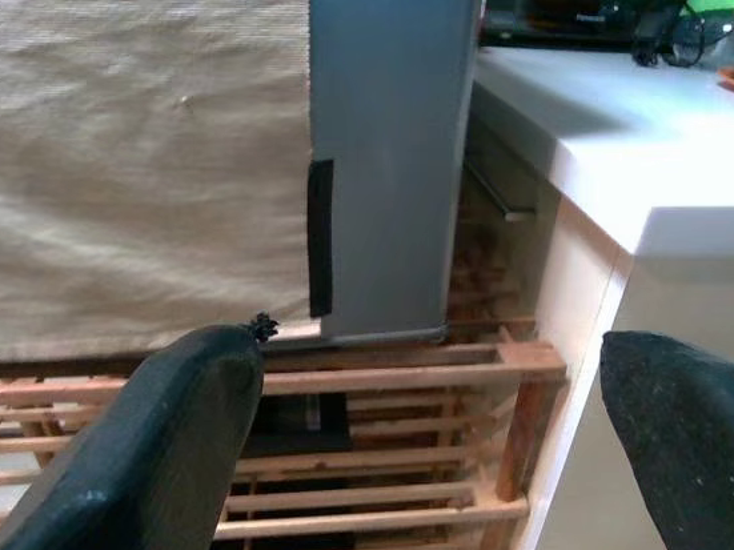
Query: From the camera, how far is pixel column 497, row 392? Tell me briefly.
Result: Looks like 54.4 centimeters.
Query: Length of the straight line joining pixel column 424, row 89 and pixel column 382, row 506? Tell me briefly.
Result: About 42.1 centimeters.
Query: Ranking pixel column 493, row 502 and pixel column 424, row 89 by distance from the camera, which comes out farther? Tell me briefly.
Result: The farther one is pixel column 493, row 502.
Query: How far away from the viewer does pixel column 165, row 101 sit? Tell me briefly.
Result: Maybe 30.5 centimeters.
